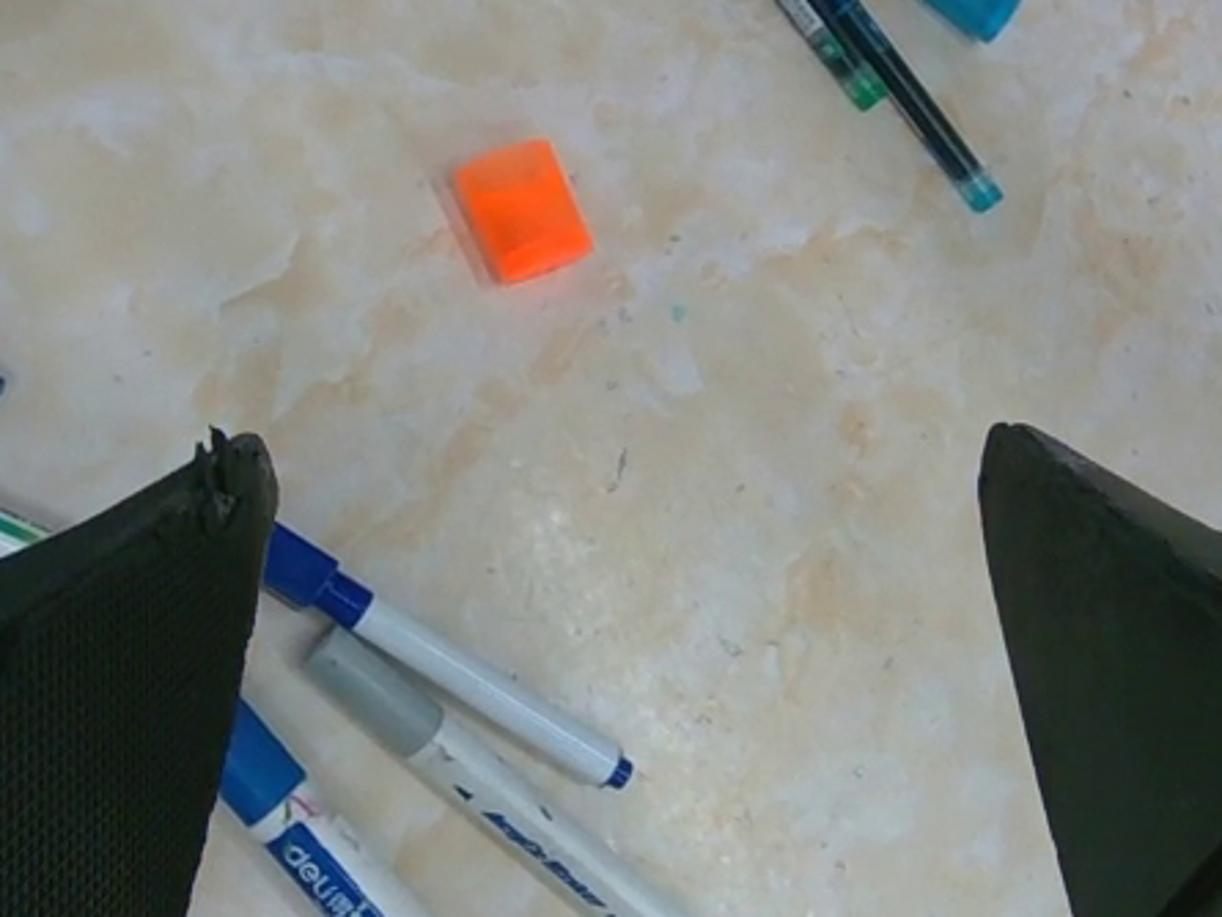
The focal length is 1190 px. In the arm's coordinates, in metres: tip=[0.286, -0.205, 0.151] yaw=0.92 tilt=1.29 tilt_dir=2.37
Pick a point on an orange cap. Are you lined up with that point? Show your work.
Orange cap: pixel (514, 193)
Where the gripper would land if lowered straight down: (404, 599)
Offset right in the picture ~ 0.017 m
Offset up in the picture ~ 0.098 m
Picture right, in the arm's axes = (cos(yaw), sin(yaw)) = (cos(0.92), sin(0.92)) = (0.606, 0.796)
Picture up, in the arm's axes = (-sin(yaw), cos(yaw)) = (-0.796, 0.606)
Move = offset right * picture right + offset up * picture up = 0.017 * (0.606, 0.796) + 0.098 * (-0.796, 0.606) = (-0.068, 0.073) m
Goal = tip + move = (0.286, -0.205) + (-0.068, 0.073) = (0.218, -0.132) m
Length of the move = sqrt((-0.068)**2 + 0.073**2) = 0.100 m
Lined up (within 0.02 m)? 0.100 >= 0.02, so no
